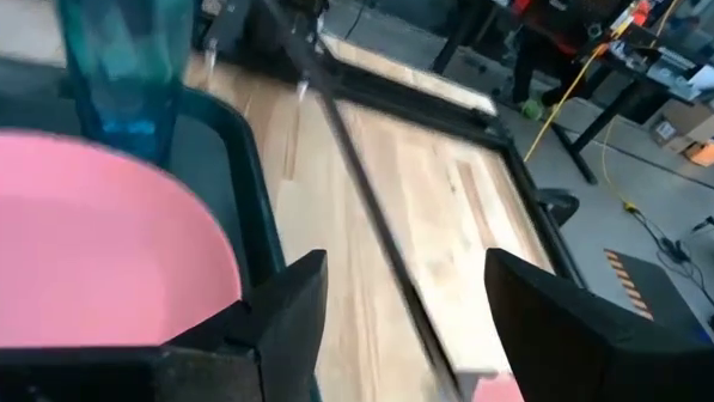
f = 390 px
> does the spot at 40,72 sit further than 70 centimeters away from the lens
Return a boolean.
False
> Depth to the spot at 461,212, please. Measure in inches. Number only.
17.2
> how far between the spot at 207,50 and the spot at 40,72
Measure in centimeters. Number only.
15.5
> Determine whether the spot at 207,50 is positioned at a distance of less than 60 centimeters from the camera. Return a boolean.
True
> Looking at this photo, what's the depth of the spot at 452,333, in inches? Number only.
12.5
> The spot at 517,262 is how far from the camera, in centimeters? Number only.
9.4
